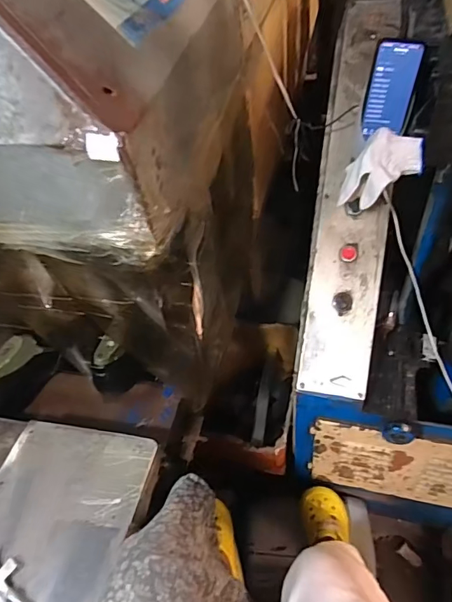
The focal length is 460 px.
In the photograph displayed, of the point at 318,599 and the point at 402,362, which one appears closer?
the point at 318,599

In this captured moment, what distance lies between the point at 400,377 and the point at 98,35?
2.507 ft

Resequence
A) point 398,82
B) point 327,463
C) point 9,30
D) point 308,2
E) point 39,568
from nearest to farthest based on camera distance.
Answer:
1. point 9,30
2. point 39,568
3. point 398,82
4. point 327,463
5. point 308,2

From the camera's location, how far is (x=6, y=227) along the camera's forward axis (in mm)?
585

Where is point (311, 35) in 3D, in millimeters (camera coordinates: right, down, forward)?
(336, -1039, 1824)

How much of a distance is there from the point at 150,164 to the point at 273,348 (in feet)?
2.873

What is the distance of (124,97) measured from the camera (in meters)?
0.476

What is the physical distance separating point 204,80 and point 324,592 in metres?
0.713

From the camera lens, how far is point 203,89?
25.75 inches

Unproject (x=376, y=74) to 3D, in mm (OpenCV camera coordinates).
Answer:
(237, -356, 725)

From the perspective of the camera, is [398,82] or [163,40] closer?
[163,40]

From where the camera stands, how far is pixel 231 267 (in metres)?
0.941

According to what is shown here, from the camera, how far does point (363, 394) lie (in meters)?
0.828

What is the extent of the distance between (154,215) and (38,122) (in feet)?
0.476

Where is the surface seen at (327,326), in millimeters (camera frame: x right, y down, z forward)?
(193, 48, 855)

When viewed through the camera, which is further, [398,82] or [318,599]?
[398,82]

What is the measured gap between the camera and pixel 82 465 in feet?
2.168

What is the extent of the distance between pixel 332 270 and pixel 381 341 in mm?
218

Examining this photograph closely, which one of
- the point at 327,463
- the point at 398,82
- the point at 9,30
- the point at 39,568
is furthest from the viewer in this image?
the point at 327,463

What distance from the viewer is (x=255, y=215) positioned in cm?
110.3

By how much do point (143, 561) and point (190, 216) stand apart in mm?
428

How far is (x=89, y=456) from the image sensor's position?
0.670 metres

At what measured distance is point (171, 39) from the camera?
1.862ft
